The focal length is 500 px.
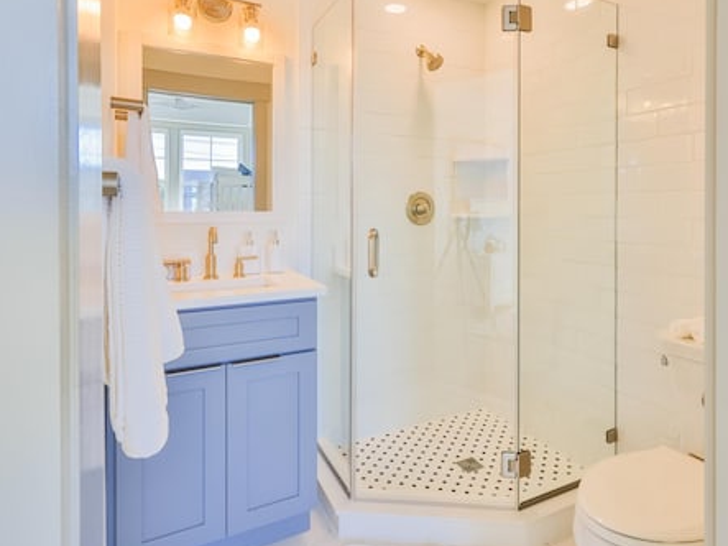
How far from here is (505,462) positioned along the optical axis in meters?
2.08

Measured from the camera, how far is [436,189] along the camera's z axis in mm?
2630

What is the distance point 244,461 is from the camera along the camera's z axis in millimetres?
1801

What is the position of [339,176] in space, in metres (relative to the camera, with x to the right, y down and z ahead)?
(-0.11, -0.46, 2.43)

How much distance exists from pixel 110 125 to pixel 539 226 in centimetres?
173

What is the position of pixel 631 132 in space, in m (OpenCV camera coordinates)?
(1.08, -0.56, 1.89)

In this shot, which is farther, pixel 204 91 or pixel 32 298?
pixel 204 91

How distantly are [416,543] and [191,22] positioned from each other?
2.28 m

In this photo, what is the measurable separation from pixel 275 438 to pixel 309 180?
4.00 feet

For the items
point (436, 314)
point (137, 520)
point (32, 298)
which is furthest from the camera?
point (436, 314)

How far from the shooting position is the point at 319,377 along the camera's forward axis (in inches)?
97.7

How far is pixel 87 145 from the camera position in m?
0.57

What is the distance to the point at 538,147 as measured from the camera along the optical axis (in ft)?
7.37

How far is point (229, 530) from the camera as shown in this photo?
1.78 m

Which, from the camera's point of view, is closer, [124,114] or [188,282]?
[124,114]

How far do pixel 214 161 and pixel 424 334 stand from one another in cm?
134

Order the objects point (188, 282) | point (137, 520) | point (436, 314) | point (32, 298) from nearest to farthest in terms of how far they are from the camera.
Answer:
point (32, 298) < point (137, 520) < point (188, 282) < point (436, 314)

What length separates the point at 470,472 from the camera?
2193 millimetres

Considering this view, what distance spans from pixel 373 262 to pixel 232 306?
88 centimetres

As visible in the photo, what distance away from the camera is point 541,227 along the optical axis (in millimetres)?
2260

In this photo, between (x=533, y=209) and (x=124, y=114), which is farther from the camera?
(x=533, y=209)

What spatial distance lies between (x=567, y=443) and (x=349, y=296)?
4.00 feet

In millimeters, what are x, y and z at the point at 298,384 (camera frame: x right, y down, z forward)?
(-235, 409, 1898)
